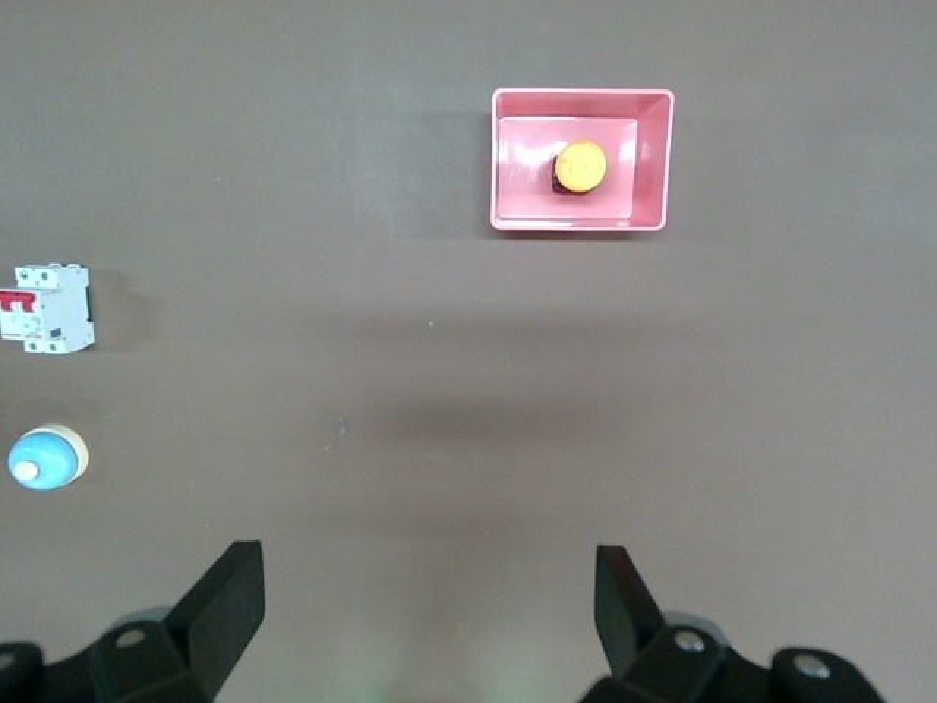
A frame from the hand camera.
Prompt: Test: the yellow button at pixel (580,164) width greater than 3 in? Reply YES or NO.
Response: NO

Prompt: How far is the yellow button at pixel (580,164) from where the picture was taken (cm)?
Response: Roughly 44.5 cm.

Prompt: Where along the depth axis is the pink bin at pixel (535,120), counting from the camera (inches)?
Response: Roughly 19.9 in.

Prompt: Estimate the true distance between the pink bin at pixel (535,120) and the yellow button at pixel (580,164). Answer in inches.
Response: Roughly 3.6 in in a straight line.

